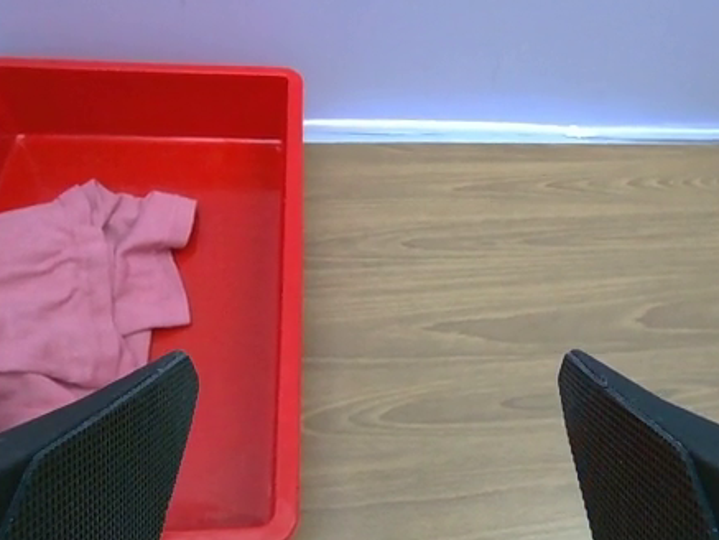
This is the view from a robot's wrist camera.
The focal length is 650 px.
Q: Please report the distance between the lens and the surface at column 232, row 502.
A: ~435 millimeters.
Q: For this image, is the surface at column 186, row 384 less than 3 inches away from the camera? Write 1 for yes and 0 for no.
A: 0
